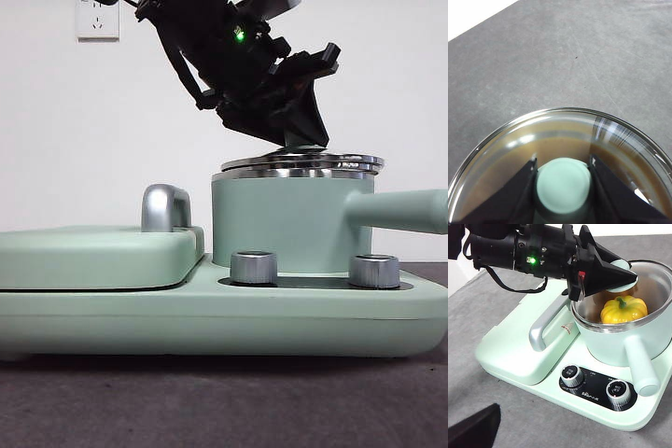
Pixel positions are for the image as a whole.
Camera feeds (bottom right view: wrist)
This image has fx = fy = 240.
which way to nudge the arm for the pumpkin located at 624,309, left or right
Answer in a sentence.
Relative to the gripper, the pumpkin located at 624,309 is on the right.

how far forward must the claw go to be level with the pumpkin located at 624,309
Answer in a sentence.
The fingertips would draw level with the pumpkin located at 624,309 after a forward move of 29.0 cm.

